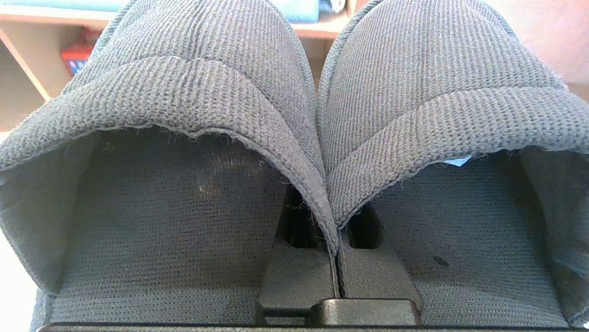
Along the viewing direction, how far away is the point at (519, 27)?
112.6 cm.
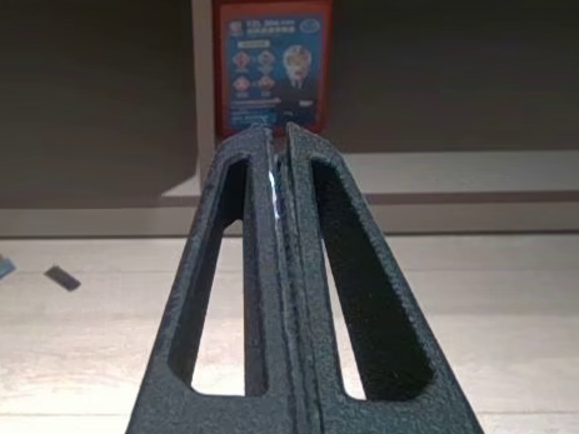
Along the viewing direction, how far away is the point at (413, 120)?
108.5 cm.
